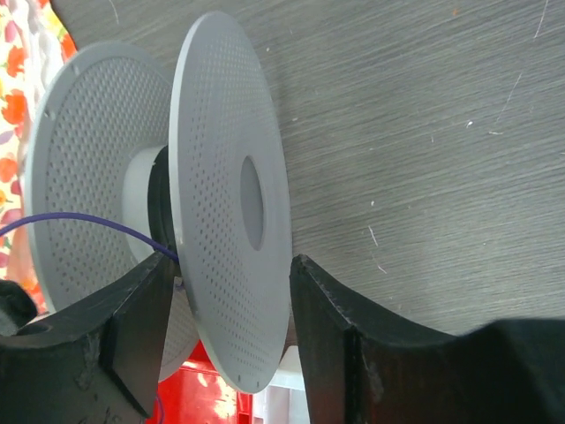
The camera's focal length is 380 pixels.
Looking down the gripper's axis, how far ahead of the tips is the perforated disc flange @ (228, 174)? 1.6 in
